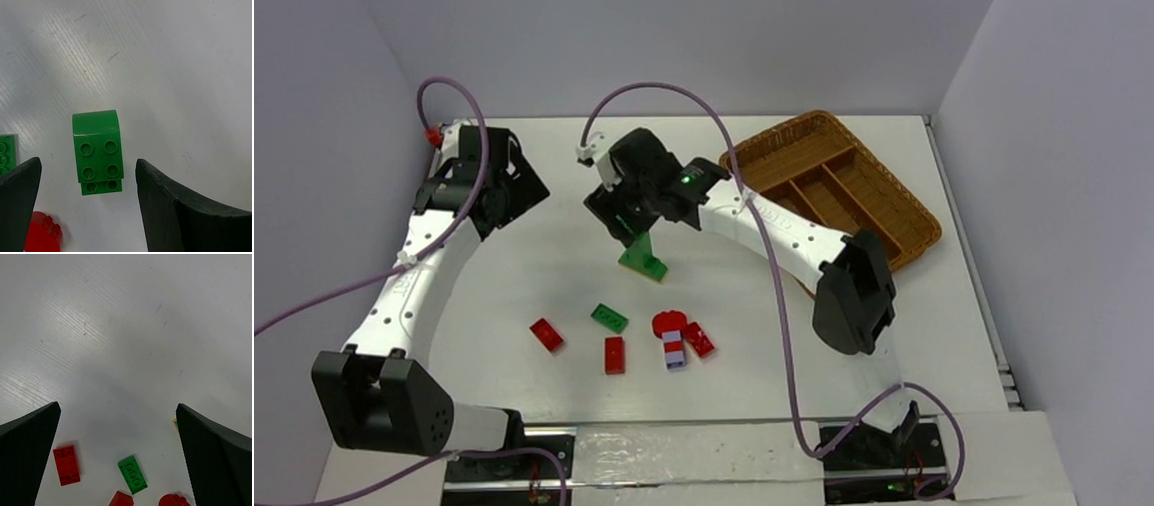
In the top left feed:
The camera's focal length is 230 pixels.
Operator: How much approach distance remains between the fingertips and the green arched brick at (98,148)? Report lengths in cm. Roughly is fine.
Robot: 1 cm
